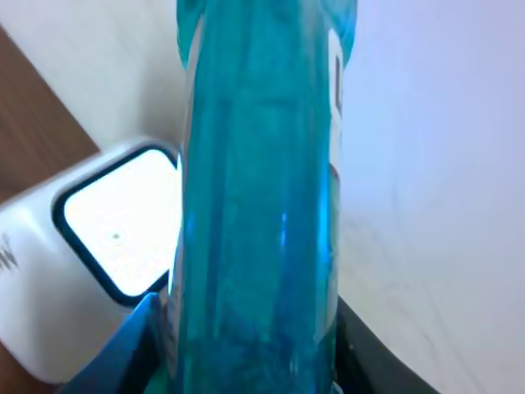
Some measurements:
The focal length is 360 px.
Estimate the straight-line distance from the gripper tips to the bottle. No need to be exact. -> roughly 69 millimeters
